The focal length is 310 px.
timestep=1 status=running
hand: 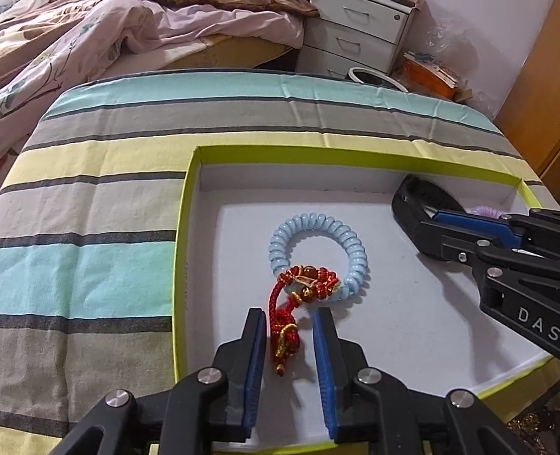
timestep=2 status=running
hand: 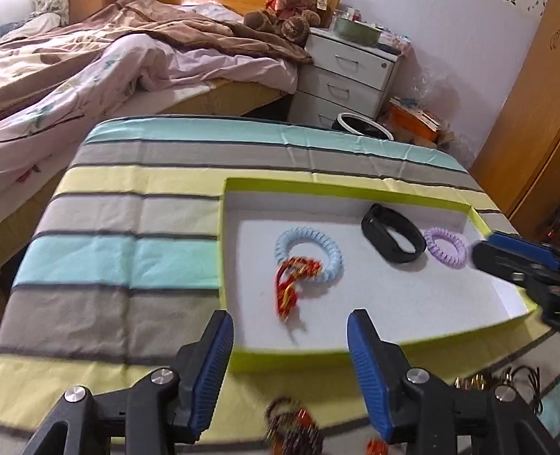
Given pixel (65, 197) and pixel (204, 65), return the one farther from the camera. pixel (204, 65)
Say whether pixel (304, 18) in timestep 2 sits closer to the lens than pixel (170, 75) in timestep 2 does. no
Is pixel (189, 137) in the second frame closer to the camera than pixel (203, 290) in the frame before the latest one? no
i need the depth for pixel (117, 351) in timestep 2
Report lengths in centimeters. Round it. 15 centimetres
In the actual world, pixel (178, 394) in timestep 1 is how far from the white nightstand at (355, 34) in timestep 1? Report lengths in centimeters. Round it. 128 centimetres
